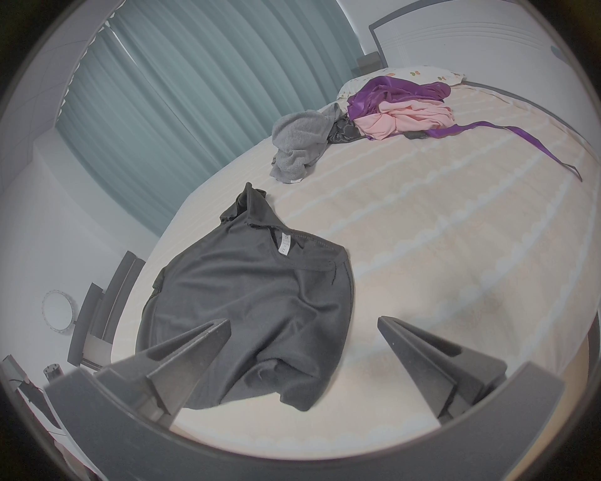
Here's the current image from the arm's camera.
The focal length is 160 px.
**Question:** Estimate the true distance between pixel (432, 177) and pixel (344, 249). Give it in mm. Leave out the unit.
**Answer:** 174

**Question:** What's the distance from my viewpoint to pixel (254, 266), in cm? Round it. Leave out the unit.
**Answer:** 25

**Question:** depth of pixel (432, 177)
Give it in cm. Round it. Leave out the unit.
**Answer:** 19

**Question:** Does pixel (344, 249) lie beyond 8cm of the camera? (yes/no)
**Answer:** yes

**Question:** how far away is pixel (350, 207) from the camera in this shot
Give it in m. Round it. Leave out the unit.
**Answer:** 0.23

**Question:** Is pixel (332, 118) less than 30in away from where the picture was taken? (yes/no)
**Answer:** yes

